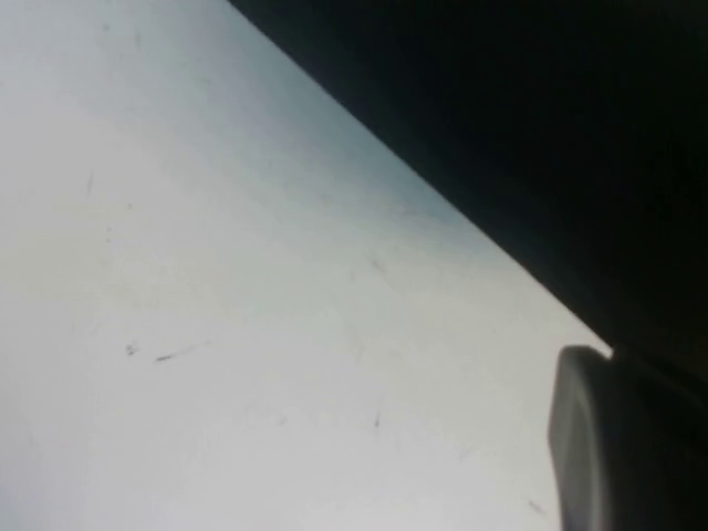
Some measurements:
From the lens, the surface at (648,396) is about 9.7 centimeters away.
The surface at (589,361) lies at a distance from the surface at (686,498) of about 4.0 centimeters.
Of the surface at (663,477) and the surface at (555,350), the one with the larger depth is the surface at (555,350).
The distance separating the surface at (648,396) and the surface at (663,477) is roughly 2.3 centimeters.
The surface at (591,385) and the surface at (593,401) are 0.5 centimeters apart.
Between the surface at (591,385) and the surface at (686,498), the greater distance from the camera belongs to the surface at (591,385).
